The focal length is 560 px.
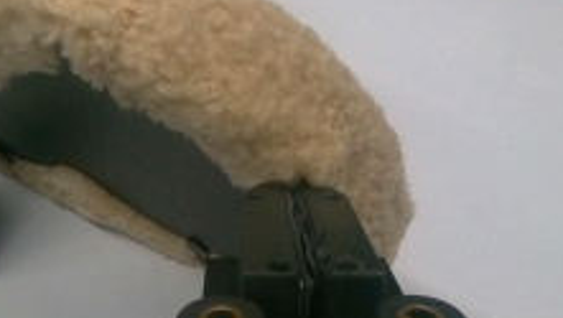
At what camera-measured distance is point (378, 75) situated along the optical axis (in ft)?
0.966

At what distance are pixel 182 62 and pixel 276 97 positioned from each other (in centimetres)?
2.5

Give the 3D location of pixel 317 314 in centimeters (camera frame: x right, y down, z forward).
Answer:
(0.5, 2.2, 7.9)

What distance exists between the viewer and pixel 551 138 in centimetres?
26.7

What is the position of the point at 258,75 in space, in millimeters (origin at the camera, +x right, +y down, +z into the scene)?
(-4, -14, 93)

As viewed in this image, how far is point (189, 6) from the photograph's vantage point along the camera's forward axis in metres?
0.109

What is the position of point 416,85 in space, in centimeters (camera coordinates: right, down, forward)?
(6.8, -3.7, 29.0)

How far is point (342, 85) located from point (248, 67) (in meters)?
0.018

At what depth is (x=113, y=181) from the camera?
18.7cm

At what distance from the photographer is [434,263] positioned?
8.24 inches

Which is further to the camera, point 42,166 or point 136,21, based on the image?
point 42,166

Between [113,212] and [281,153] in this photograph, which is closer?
[281,153]

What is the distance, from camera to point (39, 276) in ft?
0.631

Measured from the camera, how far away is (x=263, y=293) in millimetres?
76

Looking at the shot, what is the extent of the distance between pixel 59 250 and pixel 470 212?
6.39 inches

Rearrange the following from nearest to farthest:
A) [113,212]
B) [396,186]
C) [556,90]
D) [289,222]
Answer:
1. [289,222]
2. [396,186]
3. [113,212]
4. [556,90]

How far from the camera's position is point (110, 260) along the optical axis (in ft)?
0.651

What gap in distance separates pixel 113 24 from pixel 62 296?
119 millimetres

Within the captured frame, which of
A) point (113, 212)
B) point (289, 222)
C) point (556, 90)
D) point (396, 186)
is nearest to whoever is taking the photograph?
point (289, 222)

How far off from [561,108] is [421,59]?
7.3 cm

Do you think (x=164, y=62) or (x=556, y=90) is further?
(x=556, y=90)

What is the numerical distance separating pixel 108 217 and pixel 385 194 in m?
0.118

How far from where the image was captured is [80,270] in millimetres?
195
